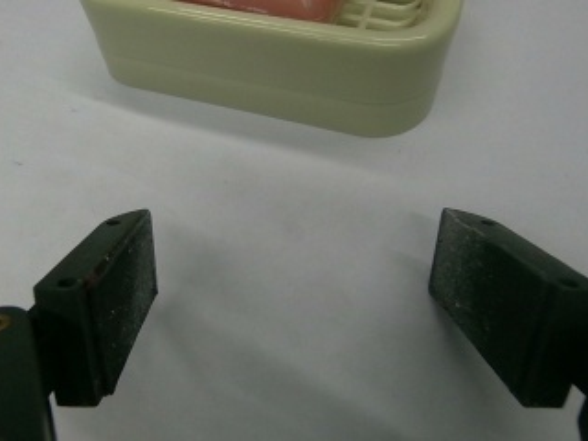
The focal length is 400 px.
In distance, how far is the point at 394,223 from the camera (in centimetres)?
11.7

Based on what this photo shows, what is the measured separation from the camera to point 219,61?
122 mm

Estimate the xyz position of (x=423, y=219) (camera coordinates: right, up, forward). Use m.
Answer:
(0.037, 0.000, 0.117)

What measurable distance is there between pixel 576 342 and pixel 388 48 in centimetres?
7.8

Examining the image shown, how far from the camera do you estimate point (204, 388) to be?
9.6cm

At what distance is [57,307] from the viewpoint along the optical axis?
59mm

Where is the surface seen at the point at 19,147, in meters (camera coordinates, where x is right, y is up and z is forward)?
(-0.097, 0.026, 0.132)

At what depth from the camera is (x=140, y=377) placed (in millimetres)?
97

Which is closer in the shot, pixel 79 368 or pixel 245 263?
pixel 79 368

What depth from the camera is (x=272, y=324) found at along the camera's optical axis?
0.338ft

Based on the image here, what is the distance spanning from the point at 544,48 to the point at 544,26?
1.2 centimetres

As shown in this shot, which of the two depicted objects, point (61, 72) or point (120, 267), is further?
point (61, 72)

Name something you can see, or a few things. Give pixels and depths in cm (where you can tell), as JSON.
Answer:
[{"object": "pink soap", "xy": [258, 6]}, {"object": "dish", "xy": [276, 74], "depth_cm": 12.0}]

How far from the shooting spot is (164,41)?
0.122 meters

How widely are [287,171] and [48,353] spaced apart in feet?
0.272

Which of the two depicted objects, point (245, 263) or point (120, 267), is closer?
point (120, 267)

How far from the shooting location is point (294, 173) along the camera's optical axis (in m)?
0.125

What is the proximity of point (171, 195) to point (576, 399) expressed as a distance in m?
0.110
